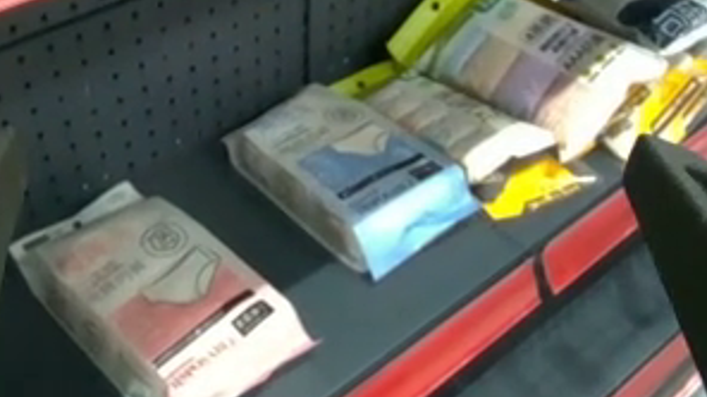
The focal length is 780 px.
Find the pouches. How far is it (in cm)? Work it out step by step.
Pixel: (166, 312)
Endpoints: (91, 358), (224, 244)
Apparent span = √((224 - 91)² + (358 - 244)²) = 175 px
Actual span ≈ 12.0 cm
Depth = focal length · actual span / apparent span = 780 · 12.0 / 175 = 53.5 cm
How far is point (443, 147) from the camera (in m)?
0.639
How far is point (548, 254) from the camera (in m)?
0.615
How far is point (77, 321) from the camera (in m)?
0.543
